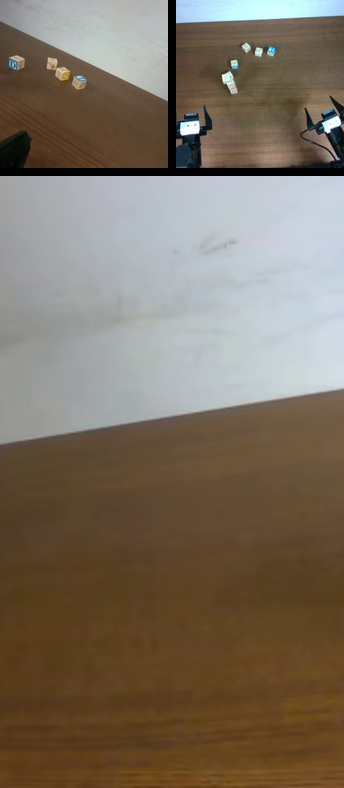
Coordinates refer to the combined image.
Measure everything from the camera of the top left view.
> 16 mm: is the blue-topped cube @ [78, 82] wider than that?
Yes
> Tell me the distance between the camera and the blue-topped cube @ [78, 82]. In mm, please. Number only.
450
